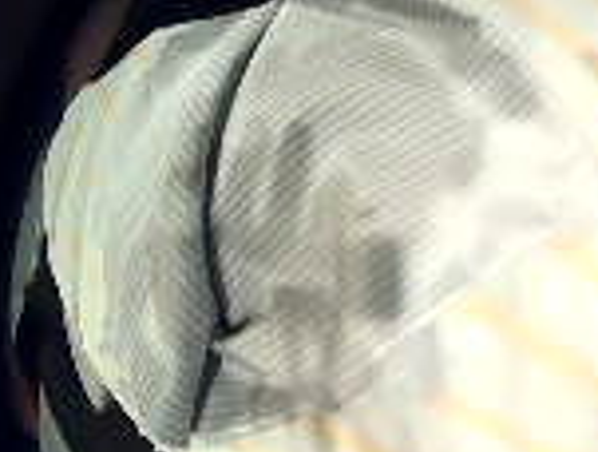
Can you tell how far the spot at (568, 299) is from the camera in m? Approx. 0.142 meters
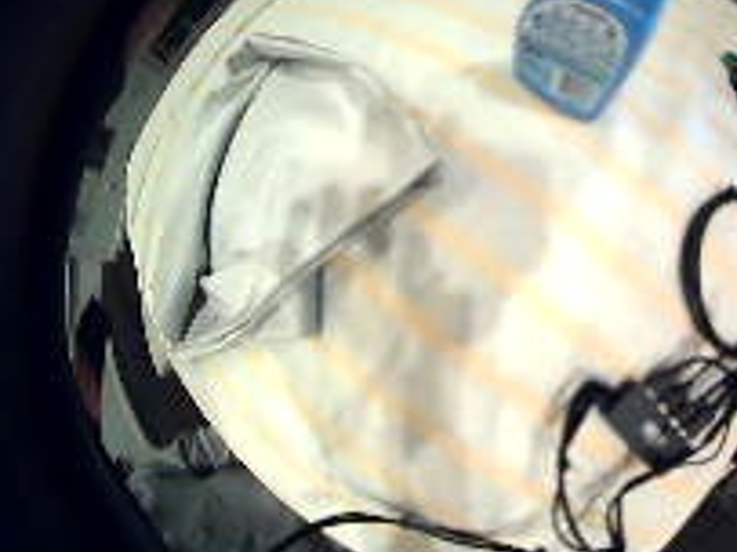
Can you tell how far the spot at (499, 136) is from the camera in m? Approx. 0.201 meters
